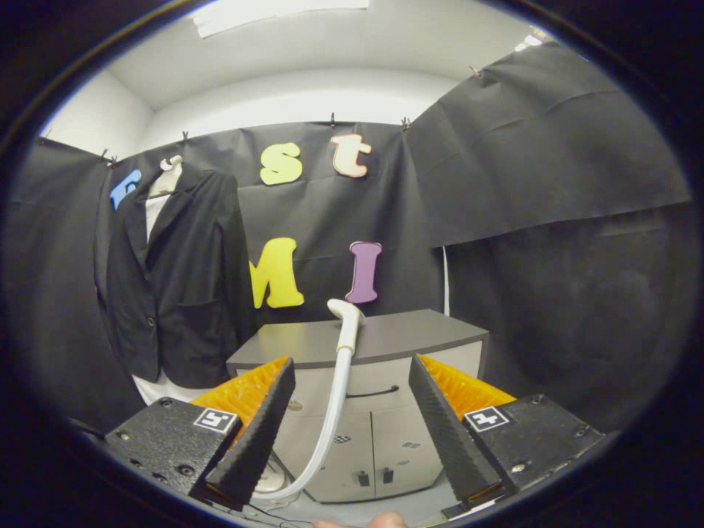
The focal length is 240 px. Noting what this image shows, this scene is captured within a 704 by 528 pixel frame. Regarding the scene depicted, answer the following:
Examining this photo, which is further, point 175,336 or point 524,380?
point 524,380

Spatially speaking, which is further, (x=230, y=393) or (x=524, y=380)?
(x=524, y=380)

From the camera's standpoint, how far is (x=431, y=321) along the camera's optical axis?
1.972 ft

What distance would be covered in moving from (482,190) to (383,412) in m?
0.81

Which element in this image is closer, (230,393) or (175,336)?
(230,393)

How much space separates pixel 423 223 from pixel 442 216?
0.447 feet

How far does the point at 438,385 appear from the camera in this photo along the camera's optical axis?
3.94 inches

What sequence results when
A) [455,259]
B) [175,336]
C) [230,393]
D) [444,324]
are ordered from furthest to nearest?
[455,259]
[444,324]
[175,336]
[230,393]

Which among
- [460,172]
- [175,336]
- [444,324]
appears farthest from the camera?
[460,172]

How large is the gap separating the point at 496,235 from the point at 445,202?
31.1 cm

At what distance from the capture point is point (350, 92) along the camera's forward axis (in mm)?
1111

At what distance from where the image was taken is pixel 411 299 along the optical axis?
107.3cm

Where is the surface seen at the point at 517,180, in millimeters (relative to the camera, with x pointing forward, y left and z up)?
(539, -498, 292)

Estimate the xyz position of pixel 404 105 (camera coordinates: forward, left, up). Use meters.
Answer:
(1.131, -0.325, 1.154)

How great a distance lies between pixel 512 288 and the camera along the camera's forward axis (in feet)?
2.18

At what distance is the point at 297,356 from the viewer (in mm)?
422

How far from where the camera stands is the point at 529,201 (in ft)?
1.70

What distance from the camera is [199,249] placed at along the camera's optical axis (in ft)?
1.53

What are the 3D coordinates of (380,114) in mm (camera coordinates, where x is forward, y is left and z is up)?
(1117, -167, 1021)

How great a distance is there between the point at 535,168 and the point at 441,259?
0.66 m

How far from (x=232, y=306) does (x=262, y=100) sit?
1.43 metres

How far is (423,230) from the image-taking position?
1.06 m

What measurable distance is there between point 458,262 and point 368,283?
0.42m
